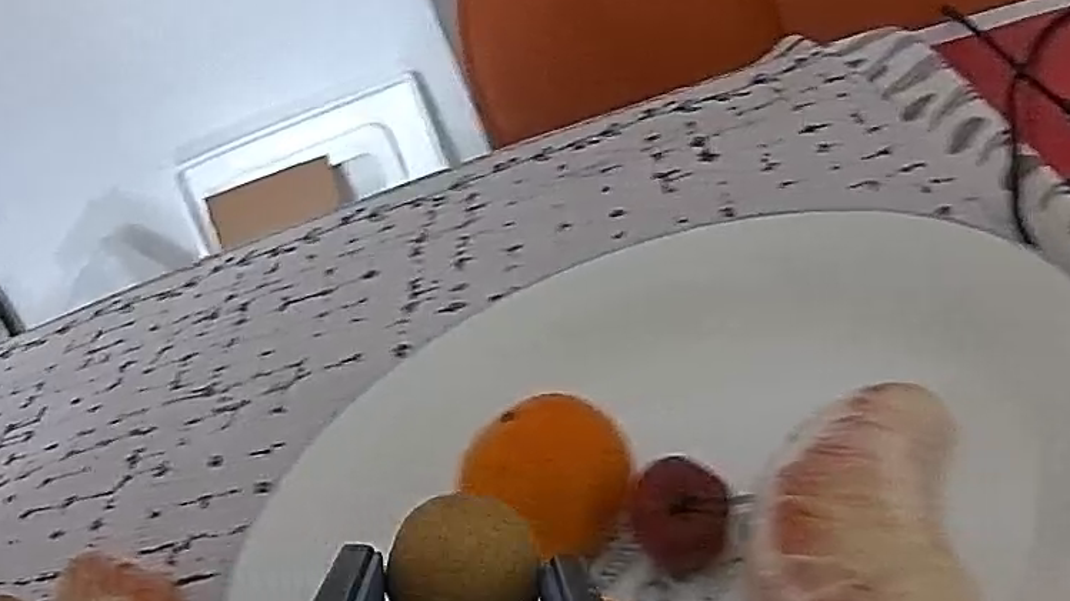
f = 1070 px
Poking the brown fruit near 466,564 so it drifts toward the peeled segment near 855,558: right or left side, as the camera sees it?
Answer: left
If a radar at the camera scanned the scene, which of the peeled segment near 855,558 or the brown fruit near 466,564 would give the longer echo delay?
Answer: the peeled segment
With x counting up from the image's left edge, would assigning the brown fruit near 466,564's x to the red fruit near 680,507 by mistake give an x that is too small or too large?
Answer: too small
Which side edge of the image, right or left, would the peeled segment near 855,558 reach if pushed sideways along the longest route out?
Answer: left
